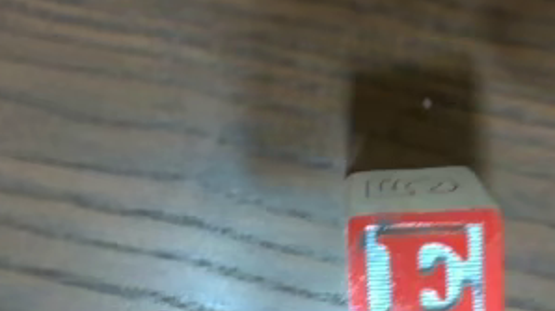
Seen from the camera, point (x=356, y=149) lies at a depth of 14.2 cm.
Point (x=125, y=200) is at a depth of 15.2 cm.
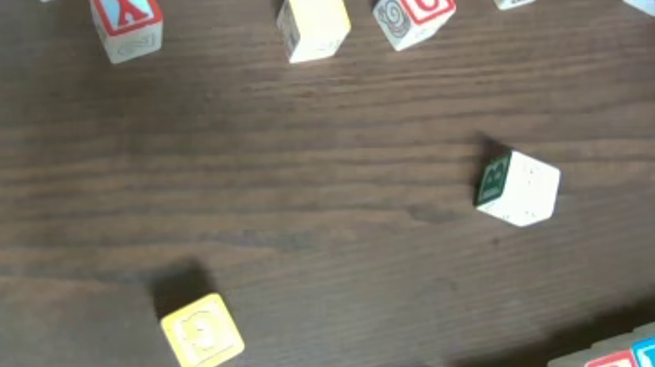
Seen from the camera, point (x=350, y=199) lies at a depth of 33.7 cm.
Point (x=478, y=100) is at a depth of 37.9 cm.
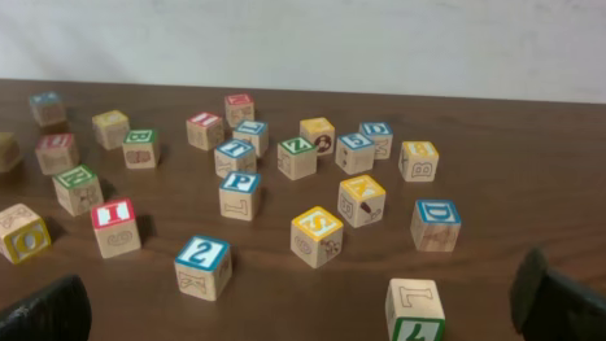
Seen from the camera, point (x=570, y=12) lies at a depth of 53.3 cm.
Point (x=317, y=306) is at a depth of 29.3 cm.
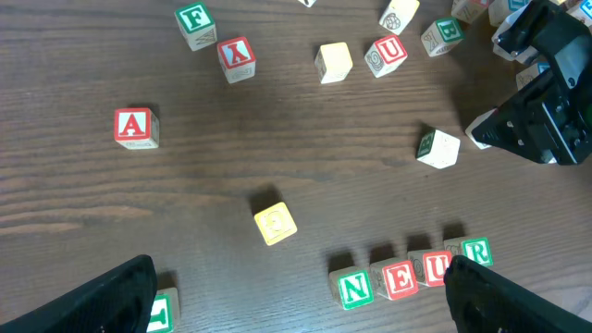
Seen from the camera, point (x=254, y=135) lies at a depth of 31.3 cm.
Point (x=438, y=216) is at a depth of 33.0 cm.
